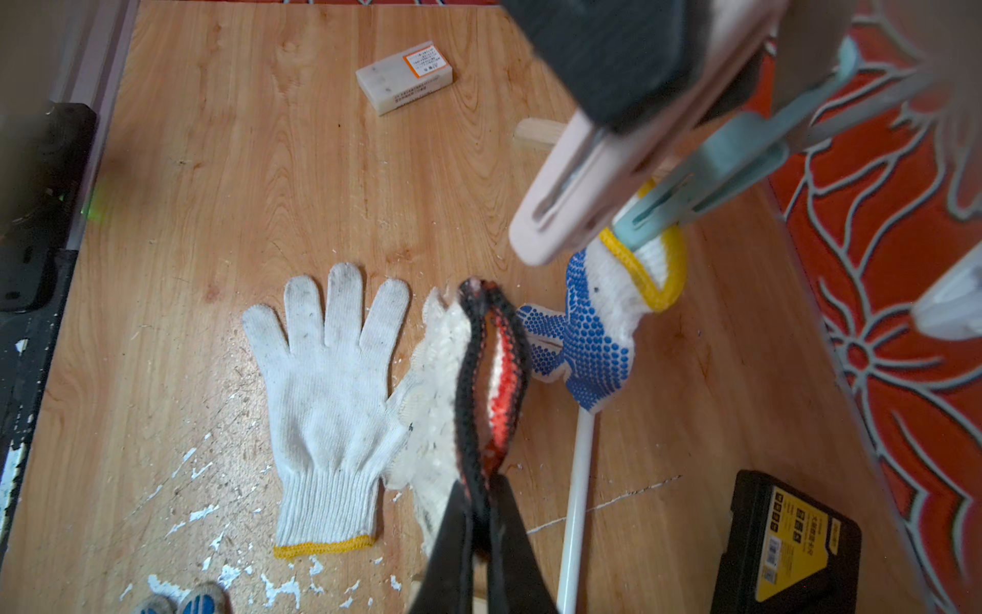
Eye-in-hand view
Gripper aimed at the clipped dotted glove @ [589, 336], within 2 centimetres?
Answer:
No
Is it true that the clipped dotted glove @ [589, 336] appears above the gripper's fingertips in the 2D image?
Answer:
Yes
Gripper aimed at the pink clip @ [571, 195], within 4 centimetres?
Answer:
No
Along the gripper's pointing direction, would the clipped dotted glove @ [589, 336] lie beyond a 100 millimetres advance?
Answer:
No
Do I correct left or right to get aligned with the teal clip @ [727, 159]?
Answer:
Right
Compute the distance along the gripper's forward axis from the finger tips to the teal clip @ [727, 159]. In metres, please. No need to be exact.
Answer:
0.05 metres
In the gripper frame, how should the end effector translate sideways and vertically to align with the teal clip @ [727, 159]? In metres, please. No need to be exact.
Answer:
0.07 metres right / 0.08 metres up
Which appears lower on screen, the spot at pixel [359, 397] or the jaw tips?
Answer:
The jaw tips
